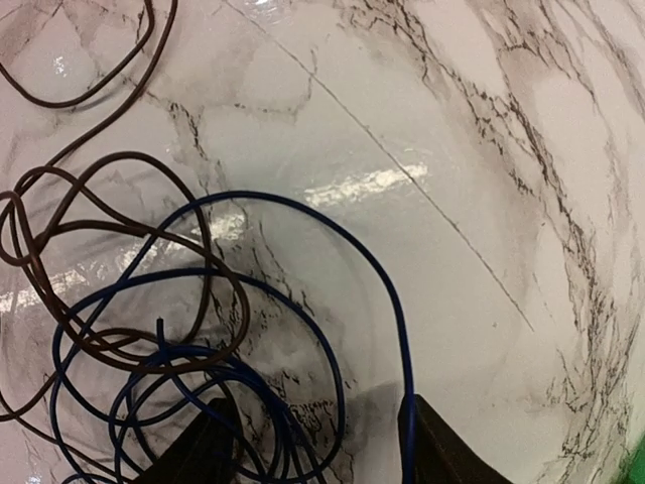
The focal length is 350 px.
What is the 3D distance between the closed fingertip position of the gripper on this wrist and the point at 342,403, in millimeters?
9

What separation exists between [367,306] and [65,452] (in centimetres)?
12.1

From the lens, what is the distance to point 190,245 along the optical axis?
90 mm

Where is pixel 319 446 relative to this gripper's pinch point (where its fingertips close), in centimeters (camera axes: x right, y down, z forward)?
(0.1, 1.5, 0.5)

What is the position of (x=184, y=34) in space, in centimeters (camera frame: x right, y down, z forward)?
(-3.9, -6.2, 8.8)

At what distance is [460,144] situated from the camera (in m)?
0.099

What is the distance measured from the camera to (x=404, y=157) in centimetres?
9.7

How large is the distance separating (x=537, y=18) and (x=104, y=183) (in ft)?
0.558

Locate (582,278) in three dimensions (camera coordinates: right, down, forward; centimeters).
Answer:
(10.5, 1.5, 10.8)

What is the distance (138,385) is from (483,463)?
0.314 feet

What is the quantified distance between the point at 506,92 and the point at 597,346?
113 millimetres

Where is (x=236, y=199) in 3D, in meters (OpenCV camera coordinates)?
(-0.021, -0.011, 0.092)

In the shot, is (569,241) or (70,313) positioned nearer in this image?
(70,313)

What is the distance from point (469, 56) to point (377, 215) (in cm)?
6.5

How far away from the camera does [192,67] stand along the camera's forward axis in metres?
0.089

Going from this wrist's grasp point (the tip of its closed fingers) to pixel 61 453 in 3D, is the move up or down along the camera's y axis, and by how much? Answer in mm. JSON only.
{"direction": "down", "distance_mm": 28}

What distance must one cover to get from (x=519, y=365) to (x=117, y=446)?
0.144m

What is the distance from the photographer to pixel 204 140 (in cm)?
9.1

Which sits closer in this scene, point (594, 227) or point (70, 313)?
point (70, 313)

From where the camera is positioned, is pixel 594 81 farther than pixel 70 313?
Yes

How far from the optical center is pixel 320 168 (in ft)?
0.311

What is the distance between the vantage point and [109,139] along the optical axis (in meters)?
0.087

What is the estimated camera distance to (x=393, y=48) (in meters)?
0.095

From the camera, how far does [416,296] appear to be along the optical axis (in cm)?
10.0

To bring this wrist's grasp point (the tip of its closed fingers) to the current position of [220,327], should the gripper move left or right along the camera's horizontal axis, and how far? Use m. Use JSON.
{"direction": "left", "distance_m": 0.028}
